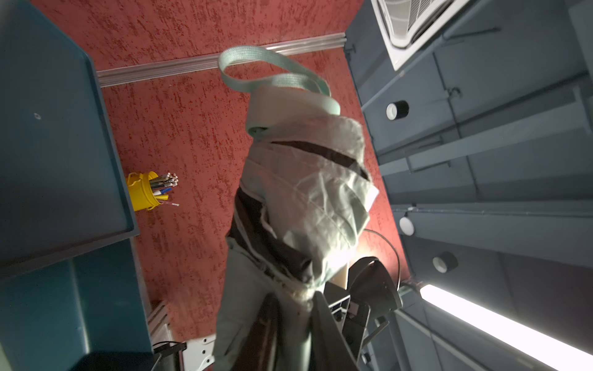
Answer this for the image: the point at x=486, y=143 closer to the camera than the point at x=56, y=211?
(A) Yes (B) No
(B) No
the depth at the point at x=86, y=83?
(A) 0.7 ft (B) 2.1 ft (C) 1.2 ft
(A) 0.7 ft
The point at x=426, y=286 and the point at x=519, y=93: which one is nearer to the camera?
(A) the point at x=519, y=93 (B) the point at x=426, y=286
(B) the point at x=426, y=286
Where along the depth axis is the point at x=539, y=208, counting from the camera?
(A) 11.2 ft (B) 5.8 ft
(B) 5.8 ft
From where this photo was taken, how far away is the point at x=540, y=155?
(A) 3.4 ft (B) 5.8 ft (C) 1.2 ft (D) 2.0 ft
(B) 5.8 ft
